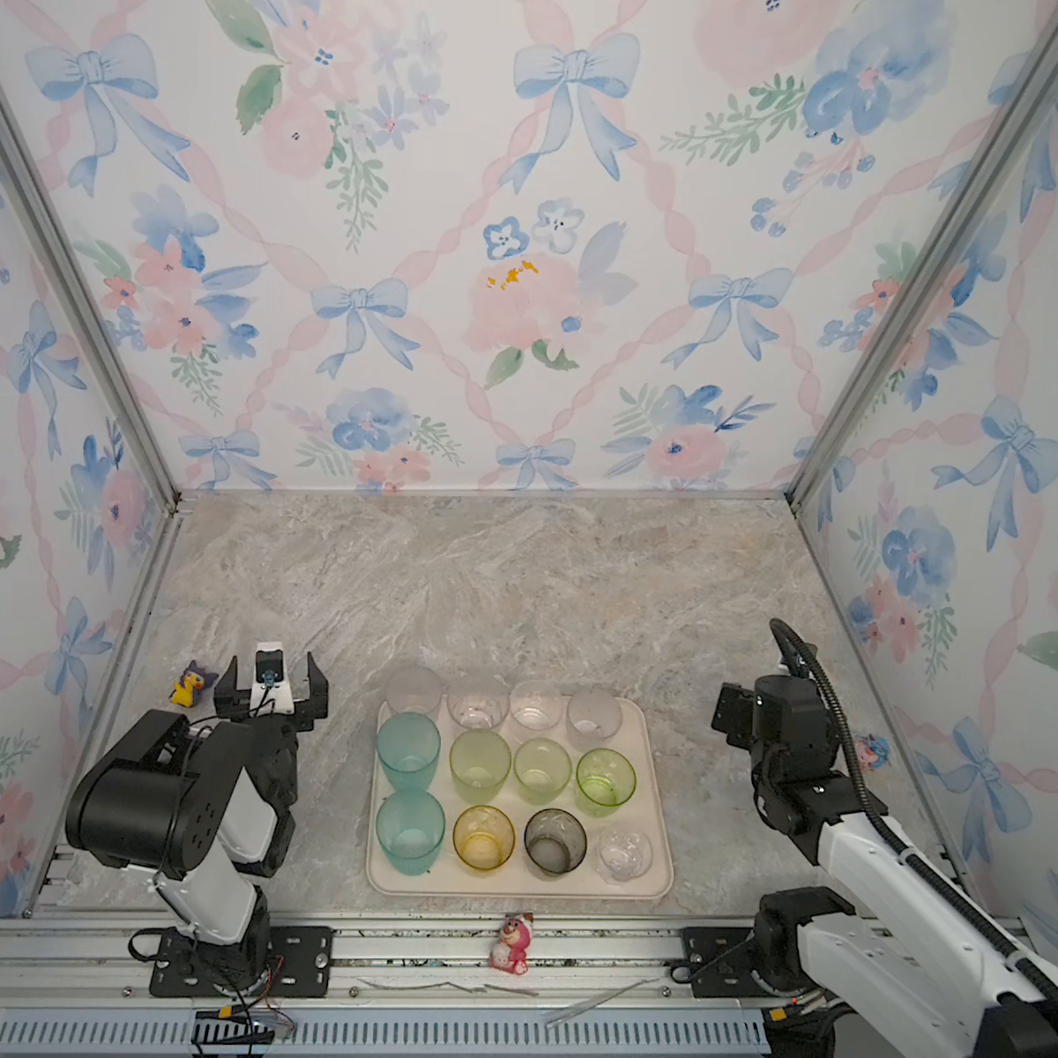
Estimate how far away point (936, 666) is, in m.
0.932
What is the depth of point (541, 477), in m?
1.269
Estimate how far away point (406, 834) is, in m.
0.841
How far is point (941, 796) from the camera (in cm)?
92.4
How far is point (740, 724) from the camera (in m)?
0.794
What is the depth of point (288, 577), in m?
1.129
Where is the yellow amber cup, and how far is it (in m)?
(485, 837), 0.840 m
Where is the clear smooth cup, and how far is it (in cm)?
(474, 705), 96.1 cm
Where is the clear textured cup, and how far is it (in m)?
(412, 692), 0.948 m
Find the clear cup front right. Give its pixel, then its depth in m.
(640, 663), 1.021 m
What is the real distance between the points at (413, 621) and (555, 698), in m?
0.275
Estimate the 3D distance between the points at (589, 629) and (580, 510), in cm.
26.7
